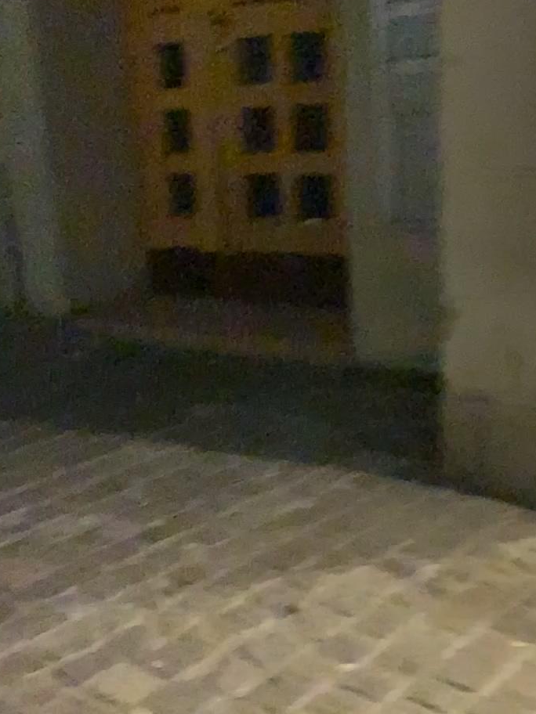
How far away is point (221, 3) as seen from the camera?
4320 mm

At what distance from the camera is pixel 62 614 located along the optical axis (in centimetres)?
240

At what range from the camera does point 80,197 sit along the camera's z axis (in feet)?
15.5

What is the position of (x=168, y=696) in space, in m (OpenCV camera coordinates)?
(-0.17, 0.58, 2.10)

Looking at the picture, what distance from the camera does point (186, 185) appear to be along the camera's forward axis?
4.60 metres

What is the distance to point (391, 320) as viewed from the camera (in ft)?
11.8

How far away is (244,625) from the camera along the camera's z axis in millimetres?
2326

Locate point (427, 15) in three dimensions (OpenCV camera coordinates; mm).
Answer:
(408, -875, 3205)

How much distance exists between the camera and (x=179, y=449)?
3262mm

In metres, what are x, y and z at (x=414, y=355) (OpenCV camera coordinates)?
(0.43, 0.00, 3.59)

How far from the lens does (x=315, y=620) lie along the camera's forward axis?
2.34 meters

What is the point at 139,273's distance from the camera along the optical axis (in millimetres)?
4853
